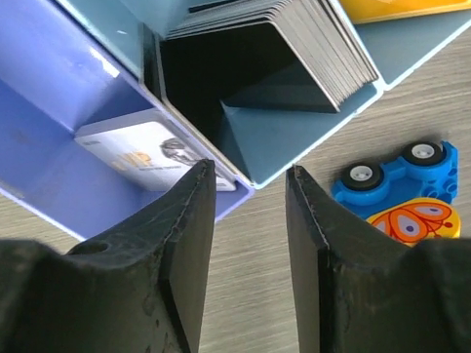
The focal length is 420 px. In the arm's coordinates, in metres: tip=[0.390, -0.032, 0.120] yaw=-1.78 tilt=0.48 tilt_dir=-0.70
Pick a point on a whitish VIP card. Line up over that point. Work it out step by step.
Whitish VIP card: at (138, 148)
Where the gripper would land: (208, 69)
Gap right in the image ≈ -0.041 m
Gap up in the image ≈ -0.024 m
Image right, in the arm's axes = (cos(yaw), sin(yaw)) = (cos(-1.78), sin(-1.78)) = (-0.208, -0.978)
Image up, in the arm's axes = (-sin(yaw), cos(yaw)) = (0.978, -0.208)
Move = gap right * image right + gap up * image up = -0.041 * (-0.208, -0.978) + (-0.024) * (0.978, -0.208) = (-0.015, 0.045) m
Target = tip + move = (0.390, -0.032) + (-0.015, 0.045) = (0.375, 0.013) m
Length of the move = sqrt((-0.015)^2 + 0.045^2) = 0.047 m
Lined up before moving (within 0.02 m)? 0.047 >= 0.02, so no
